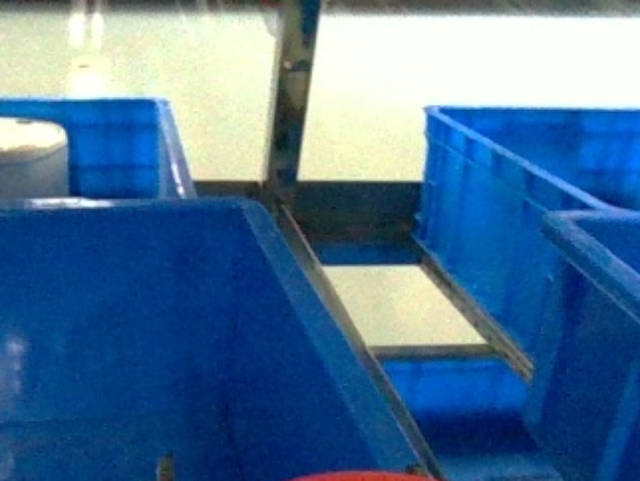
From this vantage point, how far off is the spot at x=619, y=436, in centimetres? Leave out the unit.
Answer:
52.1
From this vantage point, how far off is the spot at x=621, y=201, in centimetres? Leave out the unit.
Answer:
112.5
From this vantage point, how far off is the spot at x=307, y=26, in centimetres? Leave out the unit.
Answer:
87.7
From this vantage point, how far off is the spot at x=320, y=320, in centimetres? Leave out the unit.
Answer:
40.8
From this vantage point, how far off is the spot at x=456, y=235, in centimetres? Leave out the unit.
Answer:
92.4
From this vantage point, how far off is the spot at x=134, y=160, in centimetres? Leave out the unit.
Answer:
95.0
